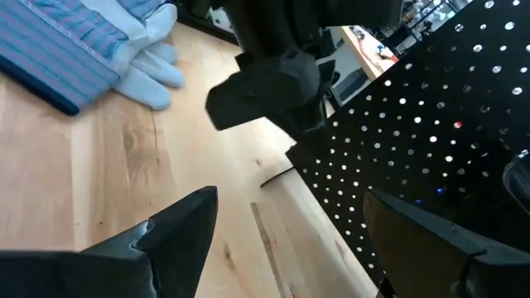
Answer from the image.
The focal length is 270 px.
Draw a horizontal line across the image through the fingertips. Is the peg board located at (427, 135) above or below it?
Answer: Above.
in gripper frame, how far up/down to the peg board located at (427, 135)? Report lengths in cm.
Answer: 3.1 cm down.
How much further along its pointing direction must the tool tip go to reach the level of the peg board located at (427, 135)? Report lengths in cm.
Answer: 18.4 cm.
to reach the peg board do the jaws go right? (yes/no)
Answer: Yes.
